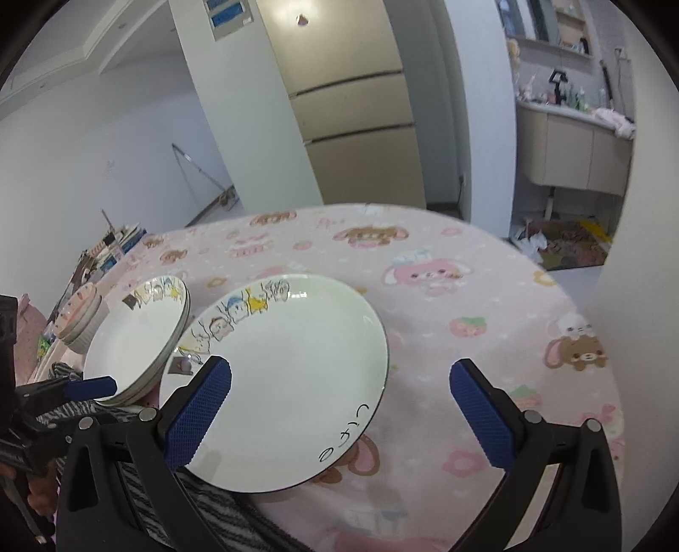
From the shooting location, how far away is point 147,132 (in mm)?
1977

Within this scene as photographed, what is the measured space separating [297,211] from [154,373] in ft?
1.163

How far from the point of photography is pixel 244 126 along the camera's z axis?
1.558 m

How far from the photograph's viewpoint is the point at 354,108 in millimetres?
931

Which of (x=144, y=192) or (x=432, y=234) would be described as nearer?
(x=432, y=234)

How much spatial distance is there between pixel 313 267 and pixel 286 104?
5.318 feet

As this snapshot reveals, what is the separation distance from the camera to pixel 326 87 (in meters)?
0.883

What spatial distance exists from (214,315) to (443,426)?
9.21 inches

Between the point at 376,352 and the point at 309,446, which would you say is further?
the point at 376,352

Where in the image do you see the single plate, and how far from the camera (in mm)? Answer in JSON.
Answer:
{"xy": [289, 374], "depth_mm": 209}

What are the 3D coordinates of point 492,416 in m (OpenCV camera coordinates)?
(0.051, 0.044, 0.067)

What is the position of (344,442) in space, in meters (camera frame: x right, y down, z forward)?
(0.004, 0.093, 0.132)

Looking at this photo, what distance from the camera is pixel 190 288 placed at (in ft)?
1.170

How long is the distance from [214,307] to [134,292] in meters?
0.196

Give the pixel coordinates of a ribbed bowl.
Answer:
[81, 319]

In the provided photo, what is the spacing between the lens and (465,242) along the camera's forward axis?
11.12 inches

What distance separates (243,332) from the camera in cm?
24.9

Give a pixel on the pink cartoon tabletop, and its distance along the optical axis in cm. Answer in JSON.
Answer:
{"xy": [467, 297], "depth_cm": 22.2}

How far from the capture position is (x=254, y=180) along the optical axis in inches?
74.36

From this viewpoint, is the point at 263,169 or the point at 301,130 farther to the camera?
the point at 263,169
